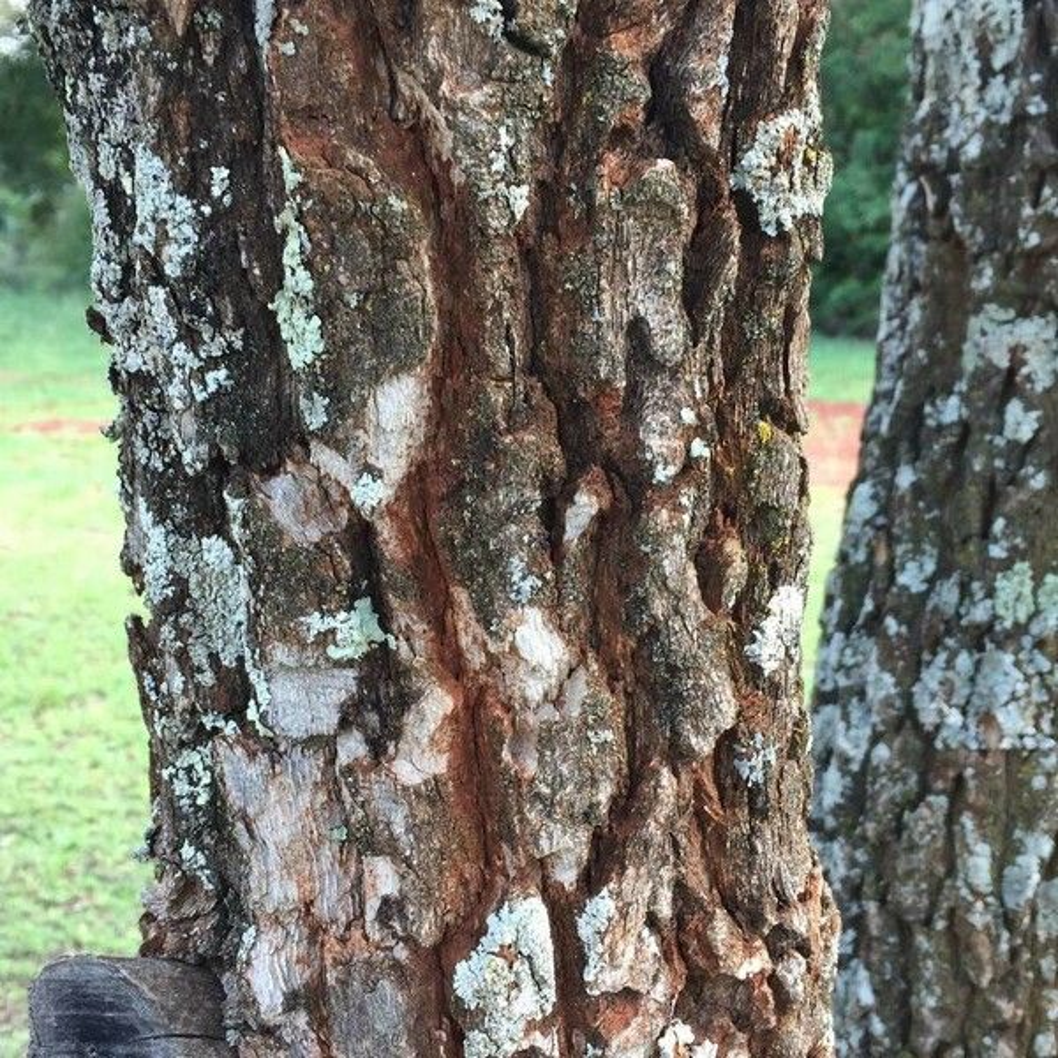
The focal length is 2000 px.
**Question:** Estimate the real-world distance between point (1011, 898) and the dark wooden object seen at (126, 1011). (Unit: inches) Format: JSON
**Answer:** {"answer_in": 18.3}

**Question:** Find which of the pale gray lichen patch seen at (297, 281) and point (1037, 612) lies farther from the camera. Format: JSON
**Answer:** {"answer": "point (1037, 612)"}

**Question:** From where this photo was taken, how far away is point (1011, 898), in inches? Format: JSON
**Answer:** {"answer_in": 41.7}

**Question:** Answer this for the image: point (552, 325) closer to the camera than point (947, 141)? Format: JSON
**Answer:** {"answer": true}

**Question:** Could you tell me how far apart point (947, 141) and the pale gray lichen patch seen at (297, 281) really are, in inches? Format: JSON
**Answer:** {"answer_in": 15.5}

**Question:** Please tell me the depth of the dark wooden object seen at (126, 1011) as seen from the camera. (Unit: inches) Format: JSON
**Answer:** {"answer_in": 35.4}

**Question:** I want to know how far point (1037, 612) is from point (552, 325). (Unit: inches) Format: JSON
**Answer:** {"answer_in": 13.4}

